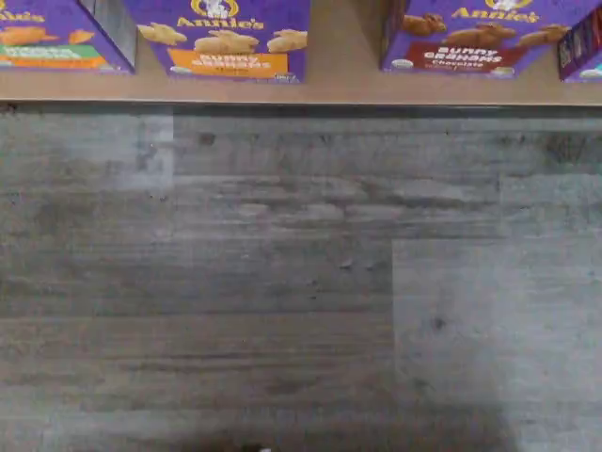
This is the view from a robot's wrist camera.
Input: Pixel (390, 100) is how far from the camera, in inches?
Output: 23.1 inches.
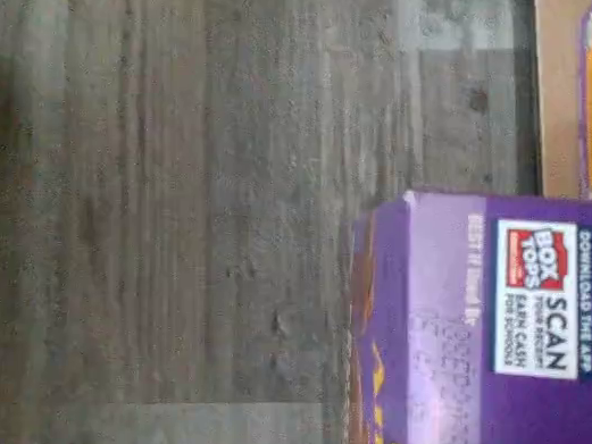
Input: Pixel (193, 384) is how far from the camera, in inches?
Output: 18.7 inches.
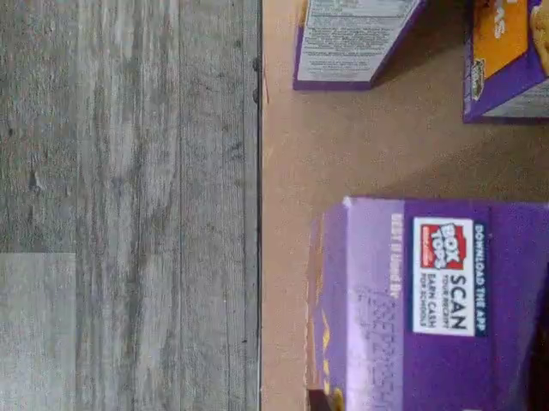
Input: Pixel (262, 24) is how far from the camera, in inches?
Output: 12.6 inches.
